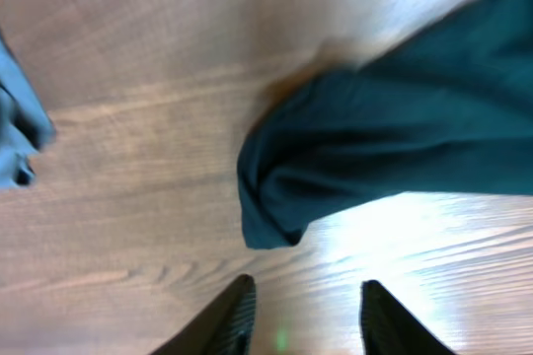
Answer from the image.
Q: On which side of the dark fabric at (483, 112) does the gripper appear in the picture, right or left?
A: left
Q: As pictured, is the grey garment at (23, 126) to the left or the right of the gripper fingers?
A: left
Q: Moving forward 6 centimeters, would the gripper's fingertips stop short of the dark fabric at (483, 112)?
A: yep
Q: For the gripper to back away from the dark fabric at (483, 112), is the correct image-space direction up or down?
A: down
